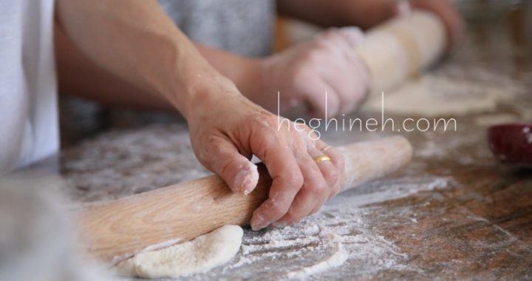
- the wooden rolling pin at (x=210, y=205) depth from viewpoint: 104 cm
